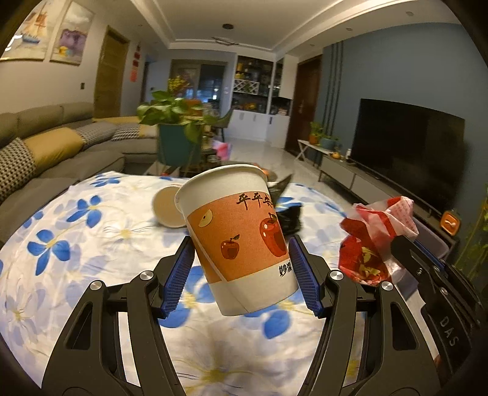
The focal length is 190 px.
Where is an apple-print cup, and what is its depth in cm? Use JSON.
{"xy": [226, 206], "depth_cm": 9.6}
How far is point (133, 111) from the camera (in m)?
3.184
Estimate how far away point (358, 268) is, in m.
0.126
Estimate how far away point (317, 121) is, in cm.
302.4
